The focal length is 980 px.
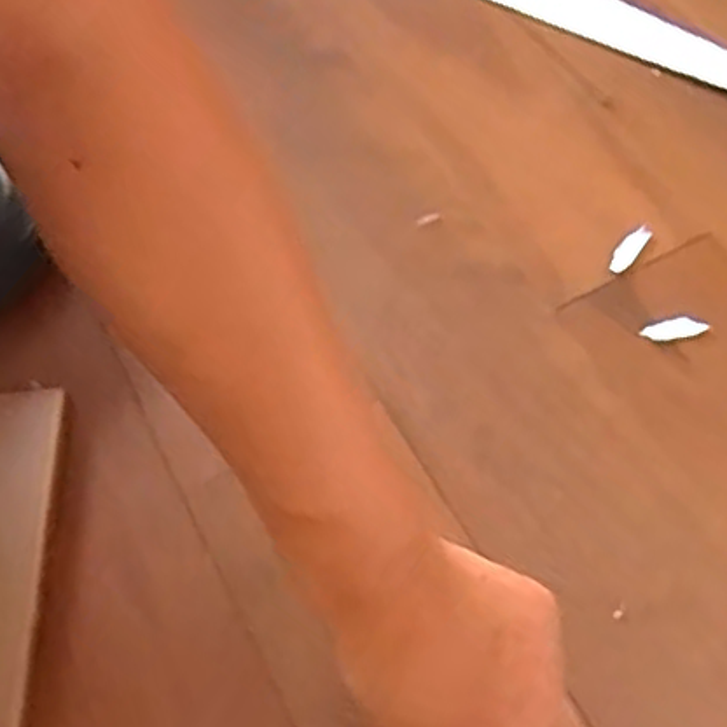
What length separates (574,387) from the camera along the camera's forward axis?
1.860 feet

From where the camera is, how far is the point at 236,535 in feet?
1.742

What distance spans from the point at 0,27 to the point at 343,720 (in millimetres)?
342

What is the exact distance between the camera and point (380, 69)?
28.31 inches

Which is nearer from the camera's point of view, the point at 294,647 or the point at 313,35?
the point at 294,647

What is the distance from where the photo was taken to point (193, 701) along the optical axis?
1.605ft

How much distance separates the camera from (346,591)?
40.0 centimetres

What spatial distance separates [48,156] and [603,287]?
1.228 ft

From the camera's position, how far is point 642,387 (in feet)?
1.846

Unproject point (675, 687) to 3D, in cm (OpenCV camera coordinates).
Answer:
(15.2, 15.7, 47.4)

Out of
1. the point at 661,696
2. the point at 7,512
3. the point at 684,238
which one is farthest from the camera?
the point at 684,238

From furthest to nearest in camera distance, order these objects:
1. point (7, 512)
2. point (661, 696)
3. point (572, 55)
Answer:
1. point (572, 55)
2. point (7, 512)
3. point (661, 696)

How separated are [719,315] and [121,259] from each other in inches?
15.20

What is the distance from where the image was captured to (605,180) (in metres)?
0.643

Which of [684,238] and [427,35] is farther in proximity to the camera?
[427,35]

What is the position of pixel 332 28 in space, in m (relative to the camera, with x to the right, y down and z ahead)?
(-0.023, -0.255, 0.736)

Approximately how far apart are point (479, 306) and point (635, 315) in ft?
0.311

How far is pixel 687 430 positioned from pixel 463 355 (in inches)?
5.36

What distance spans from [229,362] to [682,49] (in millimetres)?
493

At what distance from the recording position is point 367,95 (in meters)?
0.706

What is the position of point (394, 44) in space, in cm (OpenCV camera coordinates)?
(2.3, -24.1, 72.8)

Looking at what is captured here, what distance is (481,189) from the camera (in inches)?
25.53

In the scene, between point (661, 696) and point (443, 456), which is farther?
point (443, 456)
